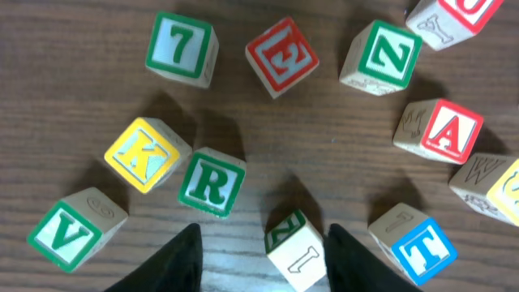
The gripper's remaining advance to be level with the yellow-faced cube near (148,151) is 53 millimetres.
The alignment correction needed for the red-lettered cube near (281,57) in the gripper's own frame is 12 millimetres to the right and 53 millimetres up.
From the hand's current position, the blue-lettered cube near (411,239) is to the right.
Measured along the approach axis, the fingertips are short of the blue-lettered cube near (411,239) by 40 millimetres.
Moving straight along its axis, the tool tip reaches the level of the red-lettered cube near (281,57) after 75 millimetres.
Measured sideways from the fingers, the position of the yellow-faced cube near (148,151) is 58 millimetres to the left.
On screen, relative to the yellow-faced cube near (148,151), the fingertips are lower.
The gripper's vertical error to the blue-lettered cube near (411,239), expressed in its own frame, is 41 millimetres down.
